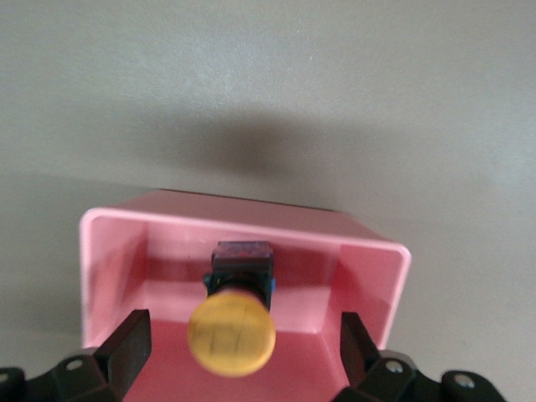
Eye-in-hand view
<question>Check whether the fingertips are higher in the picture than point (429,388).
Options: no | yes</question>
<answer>yes</answer>
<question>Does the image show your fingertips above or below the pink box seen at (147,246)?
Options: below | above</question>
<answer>below</answer>
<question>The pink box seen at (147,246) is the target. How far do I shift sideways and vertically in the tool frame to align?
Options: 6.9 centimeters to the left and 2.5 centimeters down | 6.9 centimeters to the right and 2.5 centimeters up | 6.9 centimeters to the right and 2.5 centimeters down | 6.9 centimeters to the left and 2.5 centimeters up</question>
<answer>6.9 centimeters to the left and 2.5 centimeters up</answer>
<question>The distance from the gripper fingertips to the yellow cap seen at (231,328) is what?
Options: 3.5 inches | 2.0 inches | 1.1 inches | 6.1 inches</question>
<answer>1.1 inches</answer>
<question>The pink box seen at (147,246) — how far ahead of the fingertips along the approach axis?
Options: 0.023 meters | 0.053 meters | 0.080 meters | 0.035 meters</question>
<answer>0.053 meters</answer>
